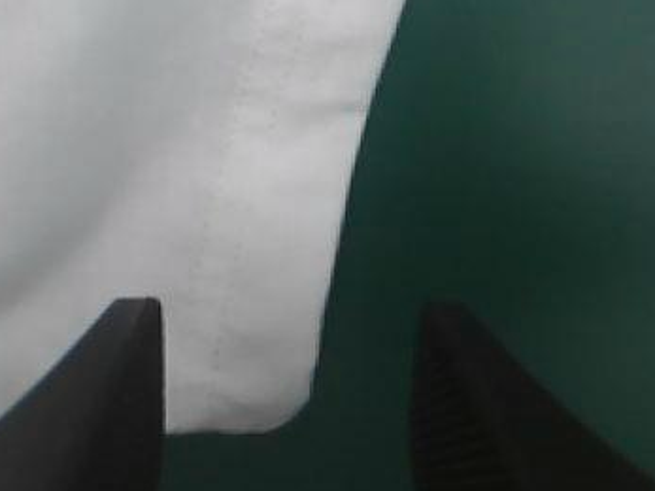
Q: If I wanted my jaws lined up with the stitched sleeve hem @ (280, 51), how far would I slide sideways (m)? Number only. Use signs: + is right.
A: -0.001
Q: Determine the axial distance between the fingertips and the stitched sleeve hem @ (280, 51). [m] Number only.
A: 0.050
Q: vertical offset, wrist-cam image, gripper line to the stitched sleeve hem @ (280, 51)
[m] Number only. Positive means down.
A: -0.028
